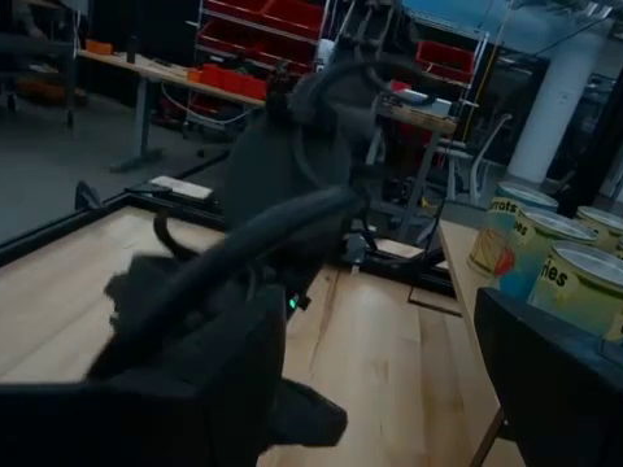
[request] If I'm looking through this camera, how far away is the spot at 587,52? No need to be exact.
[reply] 4.3 m
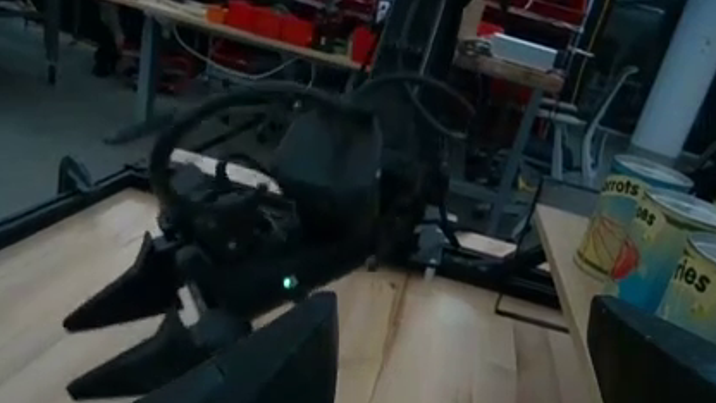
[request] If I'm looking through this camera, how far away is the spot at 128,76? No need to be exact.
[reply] 4.8 m
